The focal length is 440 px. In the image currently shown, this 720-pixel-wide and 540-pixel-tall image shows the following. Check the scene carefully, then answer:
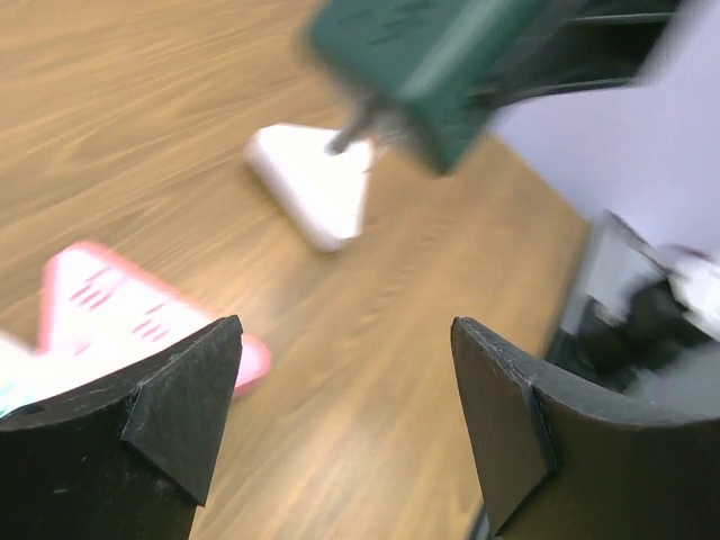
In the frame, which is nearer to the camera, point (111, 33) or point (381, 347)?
point (381, 347)

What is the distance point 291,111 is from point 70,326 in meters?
0.358

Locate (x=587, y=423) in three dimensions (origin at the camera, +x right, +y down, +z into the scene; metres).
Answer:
(0.031, 0.021, 0.061)

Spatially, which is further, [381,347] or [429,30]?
[381,347]

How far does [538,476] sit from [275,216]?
39.0cm

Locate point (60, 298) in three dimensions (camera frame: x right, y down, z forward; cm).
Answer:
(-18.2, 1.3, 26.1)

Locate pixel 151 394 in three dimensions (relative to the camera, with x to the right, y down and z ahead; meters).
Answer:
(-0.042, 0.024, 0.087)

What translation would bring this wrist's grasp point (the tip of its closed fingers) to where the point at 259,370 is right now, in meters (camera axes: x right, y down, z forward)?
(-0.065, 0.048, 0.150)

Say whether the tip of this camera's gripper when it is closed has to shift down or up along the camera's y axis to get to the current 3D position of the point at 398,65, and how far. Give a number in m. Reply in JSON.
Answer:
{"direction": "up", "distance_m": 0.077}

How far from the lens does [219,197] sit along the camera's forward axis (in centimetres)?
41.8

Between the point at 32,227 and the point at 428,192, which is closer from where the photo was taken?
the point at 32,227

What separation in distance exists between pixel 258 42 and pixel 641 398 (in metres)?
0.670

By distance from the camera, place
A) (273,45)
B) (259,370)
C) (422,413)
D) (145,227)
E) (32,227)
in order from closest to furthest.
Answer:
(259,370), (32,227), (145,227), (422,413), (273,45)

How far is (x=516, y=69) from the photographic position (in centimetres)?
13.7

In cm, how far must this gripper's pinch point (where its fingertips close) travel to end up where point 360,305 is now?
28.6

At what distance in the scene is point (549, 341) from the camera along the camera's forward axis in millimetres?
541

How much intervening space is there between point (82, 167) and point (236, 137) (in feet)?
0.494

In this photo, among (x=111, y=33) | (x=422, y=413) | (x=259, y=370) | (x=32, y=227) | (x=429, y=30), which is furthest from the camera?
(x=111, y=33)

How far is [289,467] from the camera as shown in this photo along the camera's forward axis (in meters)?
0.333

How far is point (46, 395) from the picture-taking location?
0.236 metres

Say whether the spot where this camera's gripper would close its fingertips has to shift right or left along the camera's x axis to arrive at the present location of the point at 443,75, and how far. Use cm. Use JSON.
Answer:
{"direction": "right", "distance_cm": 2.9}

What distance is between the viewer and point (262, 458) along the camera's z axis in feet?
1.072

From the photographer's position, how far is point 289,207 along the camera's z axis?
451 millimetres

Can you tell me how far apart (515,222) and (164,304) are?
49.8cm

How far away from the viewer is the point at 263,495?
1.034ft

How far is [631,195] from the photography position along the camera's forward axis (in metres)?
0.717

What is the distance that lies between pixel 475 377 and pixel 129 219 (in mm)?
342
